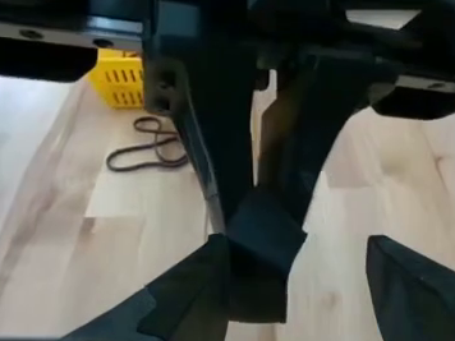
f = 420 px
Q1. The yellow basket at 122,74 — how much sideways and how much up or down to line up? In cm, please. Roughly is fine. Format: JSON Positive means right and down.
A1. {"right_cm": -13, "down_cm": -2}

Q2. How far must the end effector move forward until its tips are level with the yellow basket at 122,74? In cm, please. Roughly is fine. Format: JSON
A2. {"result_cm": 25}

